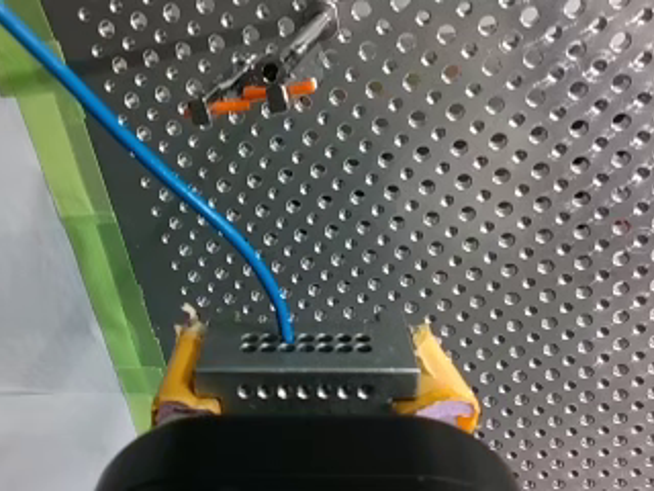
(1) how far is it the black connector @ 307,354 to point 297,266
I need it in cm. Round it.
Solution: 28 cm
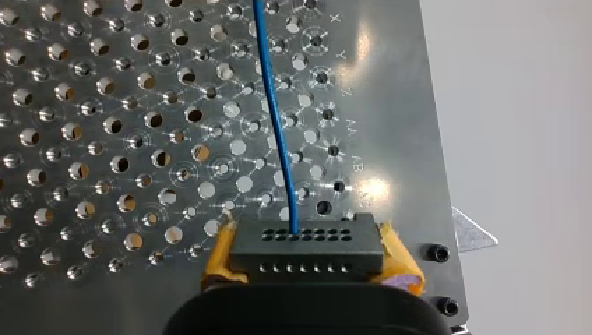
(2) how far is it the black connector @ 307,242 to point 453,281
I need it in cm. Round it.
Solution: 15 cm
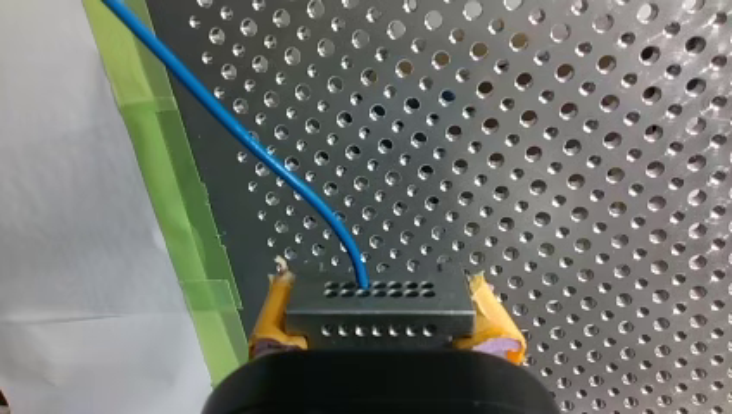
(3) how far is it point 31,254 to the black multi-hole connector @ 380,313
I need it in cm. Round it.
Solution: 40 cm
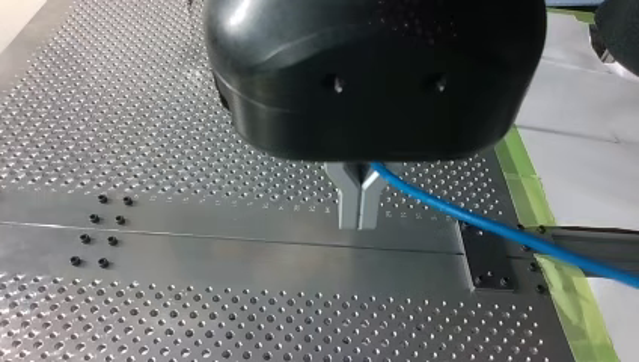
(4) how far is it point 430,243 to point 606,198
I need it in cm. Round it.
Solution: 29 cm
